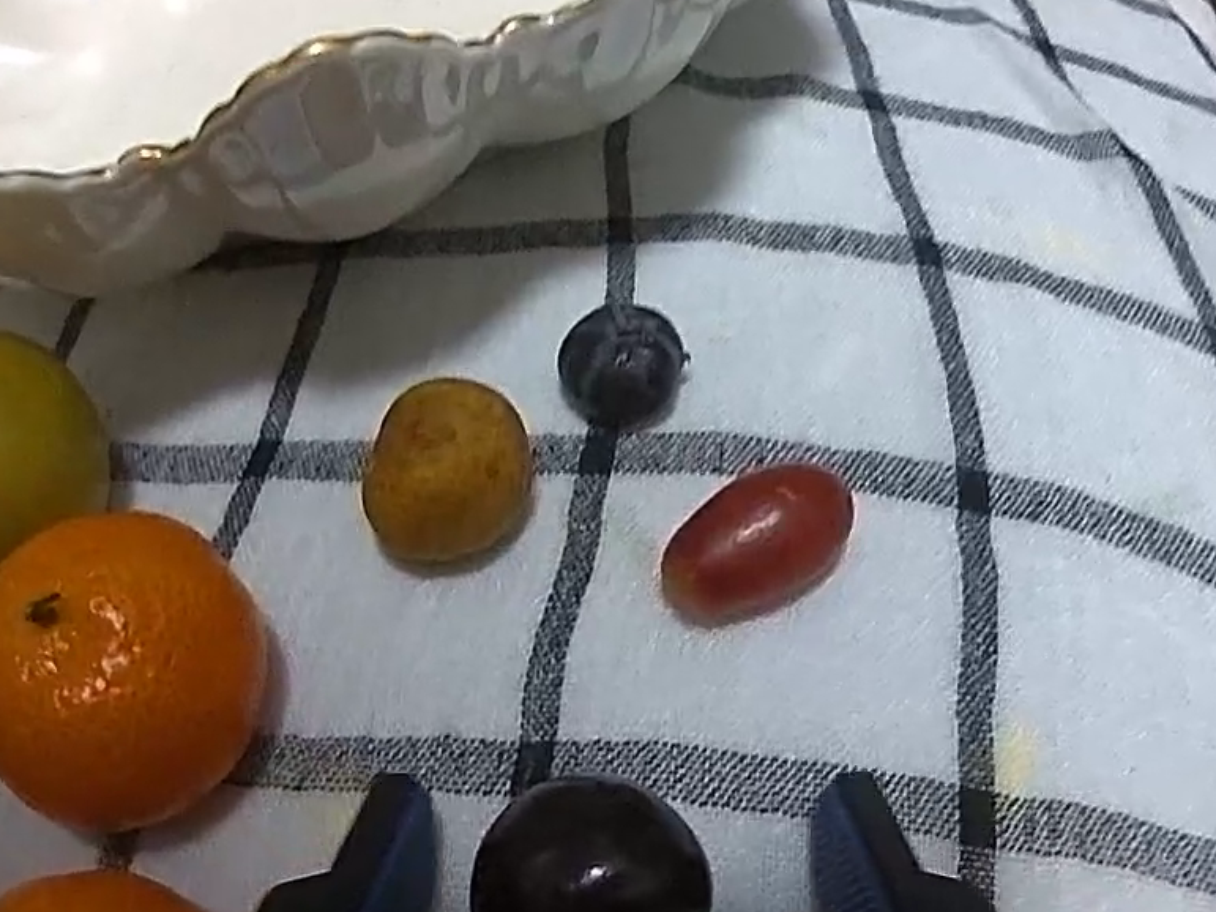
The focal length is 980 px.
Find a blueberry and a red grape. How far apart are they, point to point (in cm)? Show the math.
Blueberry: pixel (622, 366), depth ≈ 15.5 cm
Red grape: pixel (756, 540), depth ≈ 13.6 cm
Gap across the image ≈ 3.4 cm
Depth gap = 15.5 - 13.6 = 1.9 cm
Straight-line distance = √(gap across the image² + depth gap²) = √(3.4² + 1.9²) = 3.9 cm
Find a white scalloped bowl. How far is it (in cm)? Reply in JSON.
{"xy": [358, 142], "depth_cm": 13.1}
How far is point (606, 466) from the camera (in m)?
0.158
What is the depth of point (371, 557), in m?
0.152
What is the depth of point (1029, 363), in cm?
16.2
